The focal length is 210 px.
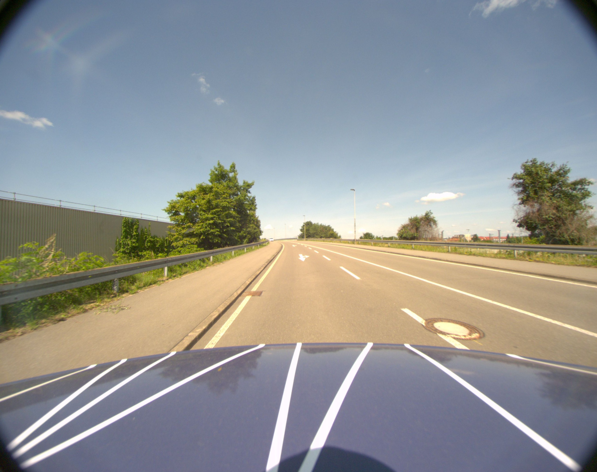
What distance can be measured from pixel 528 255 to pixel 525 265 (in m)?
1.86

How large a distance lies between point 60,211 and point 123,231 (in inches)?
264

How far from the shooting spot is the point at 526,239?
489 inches

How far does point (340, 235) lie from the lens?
169 feet

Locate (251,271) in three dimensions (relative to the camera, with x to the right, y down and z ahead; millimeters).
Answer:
(-2249, 1528, 9746)

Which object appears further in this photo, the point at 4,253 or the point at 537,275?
the point at 4,253

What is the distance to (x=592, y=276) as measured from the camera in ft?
21.7

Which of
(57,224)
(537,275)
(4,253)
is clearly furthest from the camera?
(57,224)

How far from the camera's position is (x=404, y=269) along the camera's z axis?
9.42 meters

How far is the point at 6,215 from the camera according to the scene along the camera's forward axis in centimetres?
1744

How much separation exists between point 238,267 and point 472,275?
10.1 meters

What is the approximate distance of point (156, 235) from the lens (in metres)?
33.1

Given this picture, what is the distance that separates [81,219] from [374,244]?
33423 millimetres

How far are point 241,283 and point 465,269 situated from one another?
9398 millimetres

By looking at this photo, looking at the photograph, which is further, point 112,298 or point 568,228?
point 568,228

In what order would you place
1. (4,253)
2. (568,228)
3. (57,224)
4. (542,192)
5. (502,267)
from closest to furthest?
(502,267)
(568,228)
(542,192)
(4,253)
(57,224)

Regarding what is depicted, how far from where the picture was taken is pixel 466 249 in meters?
12.6

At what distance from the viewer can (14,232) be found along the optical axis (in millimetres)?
17861

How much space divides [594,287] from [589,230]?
7554 mm

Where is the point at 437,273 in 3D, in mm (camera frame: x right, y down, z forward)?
(5538, 1404, 8402)

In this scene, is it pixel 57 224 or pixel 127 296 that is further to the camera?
pixel 57 224

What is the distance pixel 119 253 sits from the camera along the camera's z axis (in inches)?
1055

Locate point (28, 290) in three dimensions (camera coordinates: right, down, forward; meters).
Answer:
(-4.33, 0.84, 3.35)
